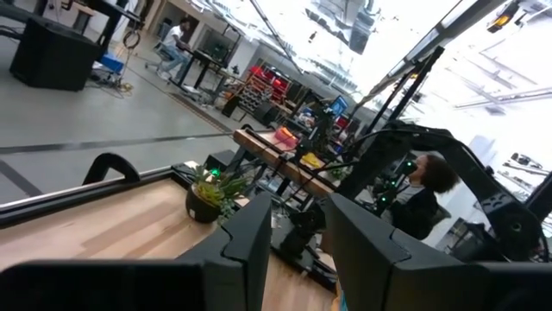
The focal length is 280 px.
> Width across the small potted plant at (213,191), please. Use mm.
101 mm.
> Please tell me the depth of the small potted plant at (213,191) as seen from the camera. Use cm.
61.3 cm.
